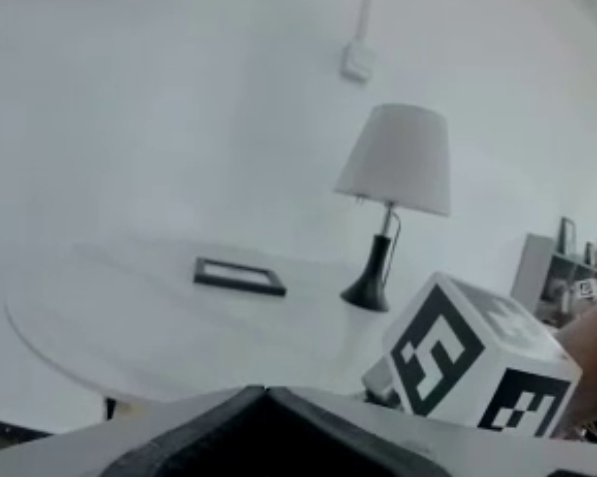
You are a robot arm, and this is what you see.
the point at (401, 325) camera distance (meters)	0.171
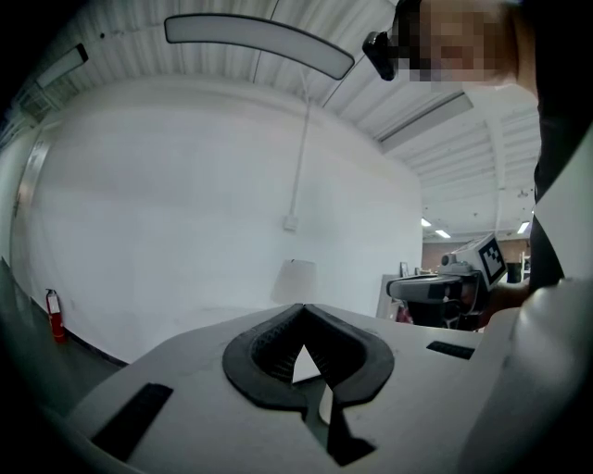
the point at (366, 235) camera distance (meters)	1.190
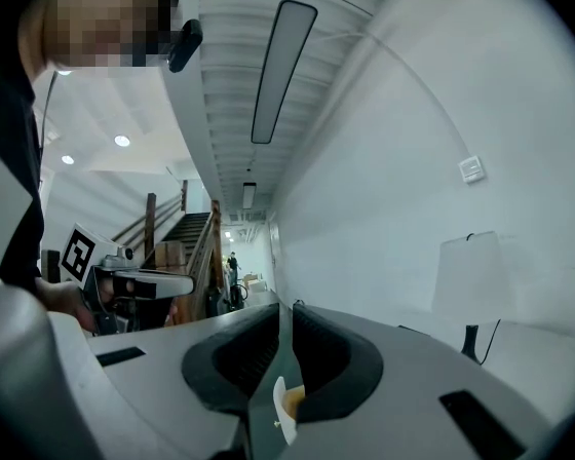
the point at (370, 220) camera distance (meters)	0.949
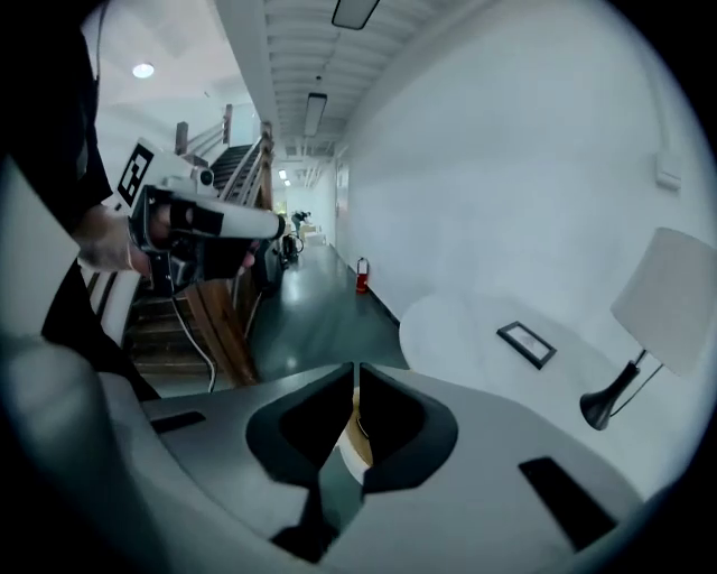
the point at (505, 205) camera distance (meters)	0.537
